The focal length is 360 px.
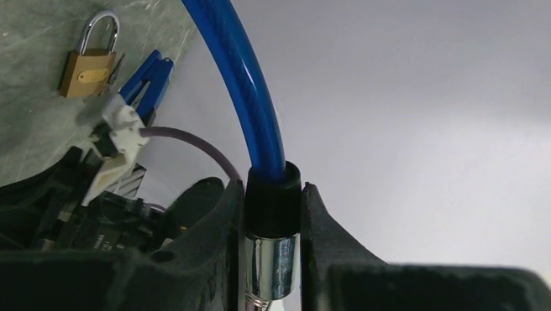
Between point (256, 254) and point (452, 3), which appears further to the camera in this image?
point (452, 3)

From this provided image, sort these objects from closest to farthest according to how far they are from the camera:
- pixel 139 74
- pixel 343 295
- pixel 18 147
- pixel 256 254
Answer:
pixel 343 295
pixel 256 254
pixel 18 147
pixel 139 74

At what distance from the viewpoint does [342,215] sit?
29.88 inches

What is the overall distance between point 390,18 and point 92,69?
525 millimetres

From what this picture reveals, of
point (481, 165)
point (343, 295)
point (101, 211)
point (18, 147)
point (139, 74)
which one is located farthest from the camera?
point (481, 165)

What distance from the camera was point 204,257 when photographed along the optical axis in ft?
0.250

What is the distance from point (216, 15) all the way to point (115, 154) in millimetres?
211

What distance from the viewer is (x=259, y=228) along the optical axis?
12.1cm

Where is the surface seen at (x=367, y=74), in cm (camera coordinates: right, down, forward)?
(18.0, -15.9, 69.7)

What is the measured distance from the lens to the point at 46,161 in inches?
17.76

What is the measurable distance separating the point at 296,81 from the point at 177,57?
228mm

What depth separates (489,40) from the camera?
0.658 m

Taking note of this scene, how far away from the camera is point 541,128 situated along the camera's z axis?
67.7 centimetres

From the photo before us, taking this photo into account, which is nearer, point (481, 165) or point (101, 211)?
point (101, 211)

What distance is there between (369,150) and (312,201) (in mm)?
634

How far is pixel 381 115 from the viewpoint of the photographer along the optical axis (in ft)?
2.325

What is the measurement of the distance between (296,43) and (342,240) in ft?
2.169

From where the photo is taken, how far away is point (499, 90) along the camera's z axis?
673mm

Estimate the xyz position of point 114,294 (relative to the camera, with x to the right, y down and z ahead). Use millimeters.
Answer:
(-15, 13, 34)

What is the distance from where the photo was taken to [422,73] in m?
0.684

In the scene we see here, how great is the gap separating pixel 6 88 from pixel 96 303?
1.260 ft

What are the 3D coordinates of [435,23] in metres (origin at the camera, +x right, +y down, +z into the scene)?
(0.304, -0.252, 0.664)

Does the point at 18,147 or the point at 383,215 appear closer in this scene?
the point at 18,147
